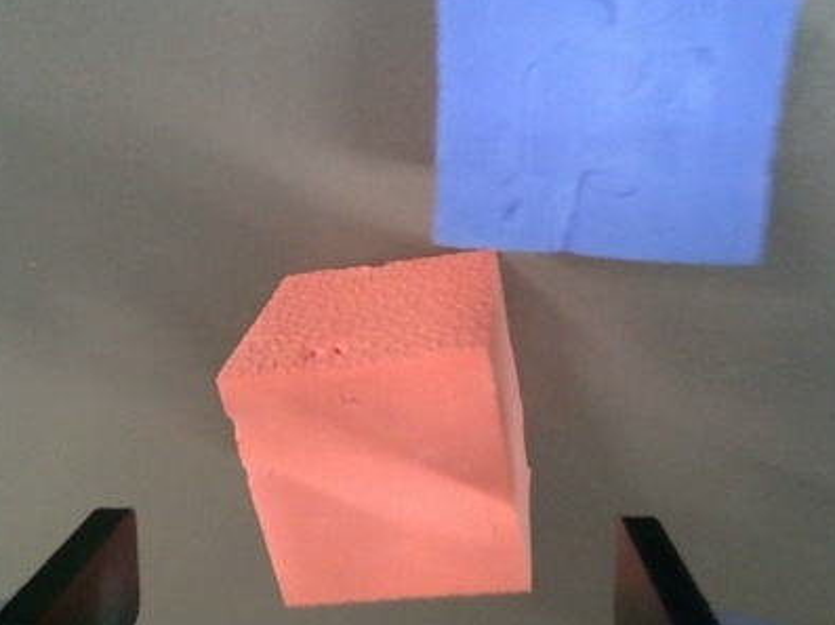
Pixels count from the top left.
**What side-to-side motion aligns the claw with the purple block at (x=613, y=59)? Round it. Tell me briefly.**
0.04m to the right.

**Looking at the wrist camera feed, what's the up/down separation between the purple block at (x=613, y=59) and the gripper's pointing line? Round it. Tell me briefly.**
0.10m up.

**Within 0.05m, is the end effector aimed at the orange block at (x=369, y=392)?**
yes

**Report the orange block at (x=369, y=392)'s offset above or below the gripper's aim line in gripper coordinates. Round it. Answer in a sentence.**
It's 0.03m up.

